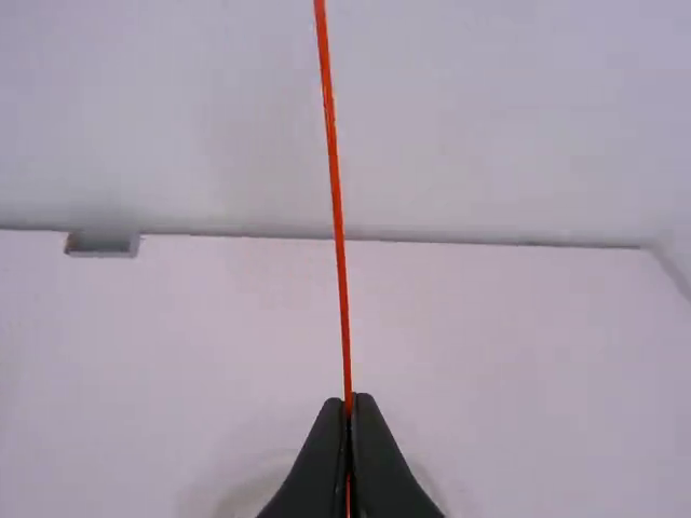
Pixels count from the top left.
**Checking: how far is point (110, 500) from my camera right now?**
The camera is 302 millimetres from point (110, 500).

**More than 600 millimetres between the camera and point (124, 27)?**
no

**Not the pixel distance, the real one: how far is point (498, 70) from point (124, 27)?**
The distance is about 324 millimetres.

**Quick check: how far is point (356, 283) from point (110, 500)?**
My estimate is 302 millimetres.

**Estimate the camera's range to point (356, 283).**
Its depth is about 493 millimetres.

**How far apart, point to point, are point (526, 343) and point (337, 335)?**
It's about 235 millimetres.

